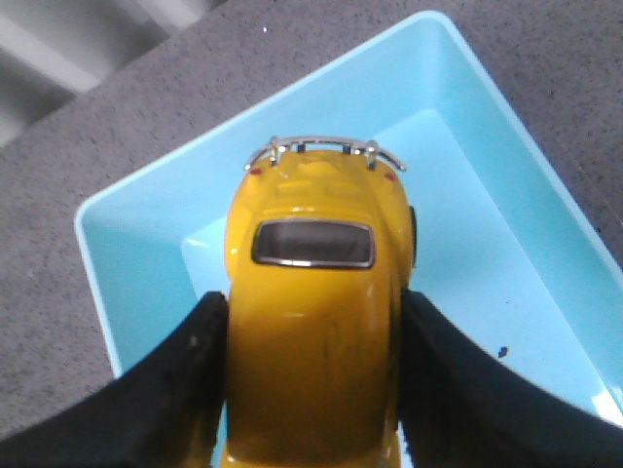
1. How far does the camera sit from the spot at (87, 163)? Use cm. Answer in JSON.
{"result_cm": 41.2}
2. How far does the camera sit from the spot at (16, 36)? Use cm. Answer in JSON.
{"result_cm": 35.9}
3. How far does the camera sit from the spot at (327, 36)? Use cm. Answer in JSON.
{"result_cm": 37.7}
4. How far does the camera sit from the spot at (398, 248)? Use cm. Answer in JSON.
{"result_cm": 10.8}
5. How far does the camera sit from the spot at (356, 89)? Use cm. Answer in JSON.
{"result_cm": 27.1}
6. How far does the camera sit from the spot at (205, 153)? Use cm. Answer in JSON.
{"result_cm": 26.9}
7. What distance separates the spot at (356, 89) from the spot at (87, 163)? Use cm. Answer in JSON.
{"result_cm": 26.0}
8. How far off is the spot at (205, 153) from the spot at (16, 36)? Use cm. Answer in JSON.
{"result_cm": 20.8}
